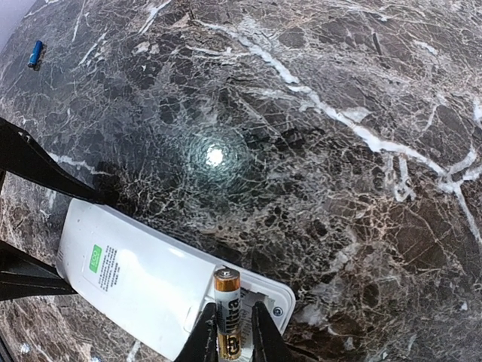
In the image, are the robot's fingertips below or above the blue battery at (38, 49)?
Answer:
Below
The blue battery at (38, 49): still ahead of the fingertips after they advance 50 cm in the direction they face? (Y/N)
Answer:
N
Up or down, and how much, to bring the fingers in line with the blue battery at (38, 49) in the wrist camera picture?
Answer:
Up: 14 cm
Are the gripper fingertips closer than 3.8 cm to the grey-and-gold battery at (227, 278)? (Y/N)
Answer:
Y
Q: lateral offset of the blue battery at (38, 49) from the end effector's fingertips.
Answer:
Left: 25 cm
